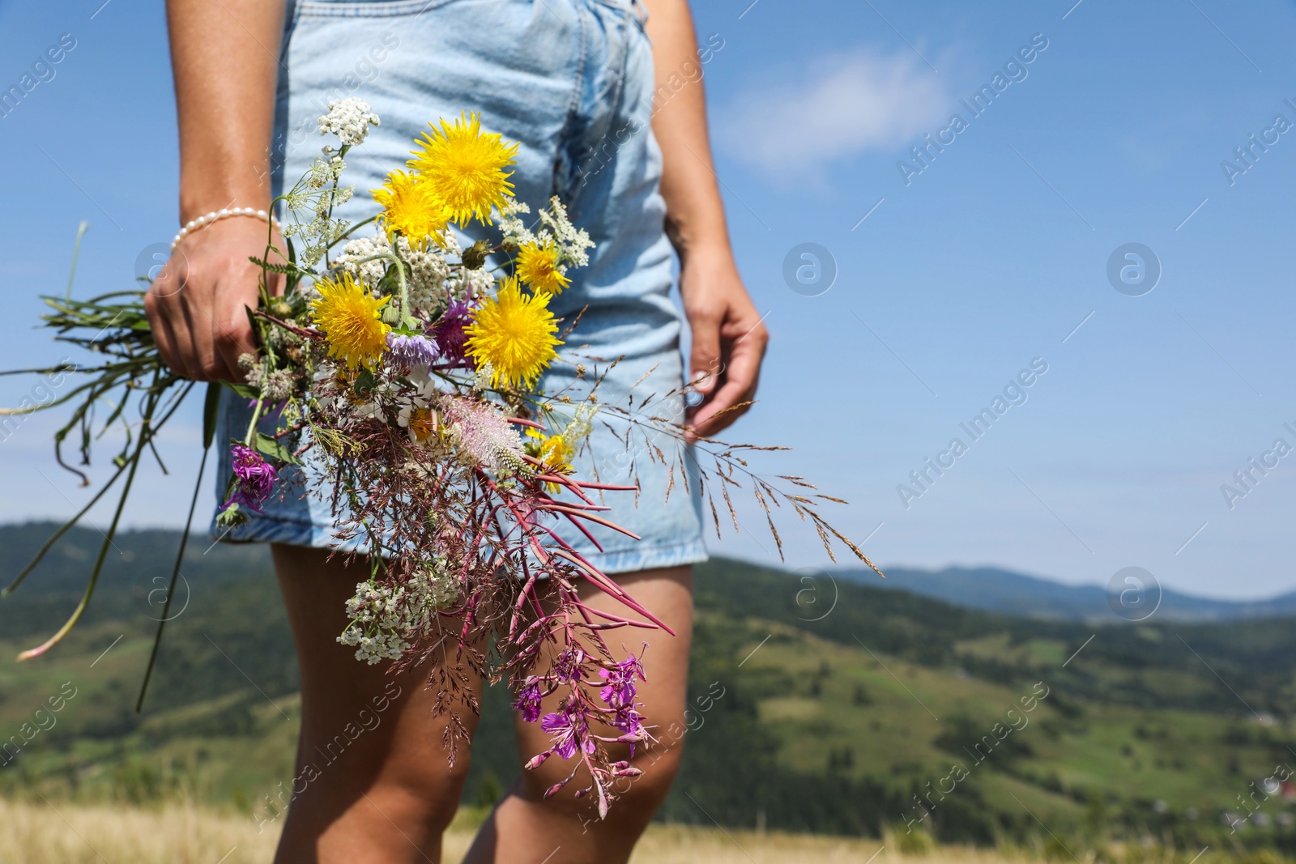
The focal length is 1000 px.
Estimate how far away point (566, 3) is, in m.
0.715
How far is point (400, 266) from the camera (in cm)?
55.4
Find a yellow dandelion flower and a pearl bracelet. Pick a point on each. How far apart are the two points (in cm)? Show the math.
Yellow dandelion flower: pixel (513, 336), depth: about 55.2 cm
Pearl bracelet: pixel (218, 218), depth: about 59.4 cm
Offset in the image plane: about 19.6 cm
Depth offset = 59.4 - 55.2 = 4.2 cm
Straight-line distance = sqrt(offset in the image plane^2 + depth offset^2) = sqrt(19.6^2 + 4.2^2) = 20.0 cm
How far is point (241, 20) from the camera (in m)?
0.617
